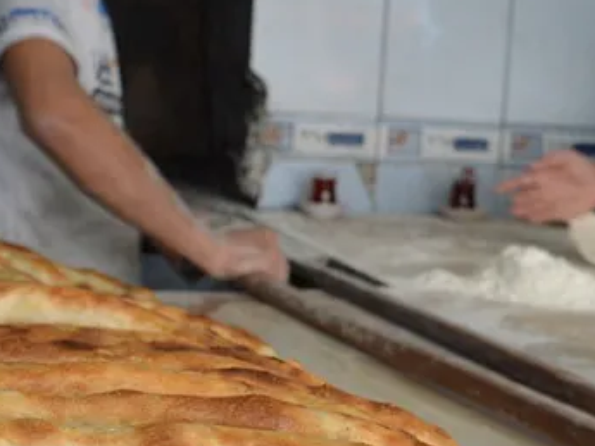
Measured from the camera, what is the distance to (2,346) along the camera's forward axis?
108 centimetres

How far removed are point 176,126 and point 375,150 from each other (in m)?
0.62

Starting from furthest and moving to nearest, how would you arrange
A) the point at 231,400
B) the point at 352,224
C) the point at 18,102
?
the point at 352,224
the point at 18,102
the point at 231,400

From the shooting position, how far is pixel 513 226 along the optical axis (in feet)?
11.2

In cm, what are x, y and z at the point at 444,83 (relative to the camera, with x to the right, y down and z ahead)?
(38, -36, 369)

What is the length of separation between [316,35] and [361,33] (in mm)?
115

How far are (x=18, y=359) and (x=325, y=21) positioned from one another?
262cm

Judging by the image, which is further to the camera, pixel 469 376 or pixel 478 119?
pixel 478 119

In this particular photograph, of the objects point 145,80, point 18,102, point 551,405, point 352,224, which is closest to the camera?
point 551,405

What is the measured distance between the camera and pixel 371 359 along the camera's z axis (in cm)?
181

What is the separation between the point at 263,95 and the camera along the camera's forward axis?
3577 millimetres

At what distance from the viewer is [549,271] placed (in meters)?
2.28

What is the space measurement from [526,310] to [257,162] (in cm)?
151

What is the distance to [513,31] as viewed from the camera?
3.73 m

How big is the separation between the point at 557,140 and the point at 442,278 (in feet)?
4.95

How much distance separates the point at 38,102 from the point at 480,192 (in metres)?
1.61

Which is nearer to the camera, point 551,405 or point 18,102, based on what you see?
point 551,405

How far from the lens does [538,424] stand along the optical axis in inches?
56.9

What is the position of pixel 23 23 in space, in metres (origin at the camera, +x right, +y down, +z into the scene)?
(-0.46, -0.33, 2.46)

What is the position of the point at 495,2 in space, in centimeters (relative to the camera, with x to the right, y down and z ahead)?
(51, -57, 371)

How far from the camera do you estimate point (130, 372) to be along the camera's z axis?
3.27 ft

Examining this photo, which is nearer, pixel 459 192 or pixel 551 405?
pixel 551 405

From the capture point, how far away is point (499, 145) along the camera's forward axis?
3.75 meters
